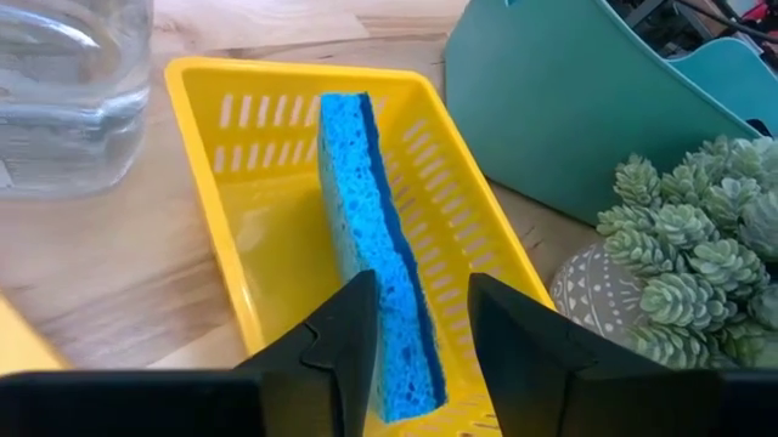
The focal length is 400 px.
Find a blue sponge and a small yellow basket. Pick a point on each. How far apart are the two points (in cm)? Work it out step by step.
Blue sponge: pixel (371, 243), depth ≈ 11.5 cm
Small yellow basket: pixel (244, 101), depth ≈ 14.4 cm
Gap across the image ≈ 7.0 cm
Depth gap = 14.4 - 11.5 = 2.9 cm
Total distance = √(gap across the image² + depth gap²) = √(7.0² + 2.9²) = 7.6 cm
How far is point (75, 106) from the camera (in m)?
0.117
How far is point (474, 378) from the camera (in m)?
0.181
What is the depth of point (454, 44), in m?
0.289
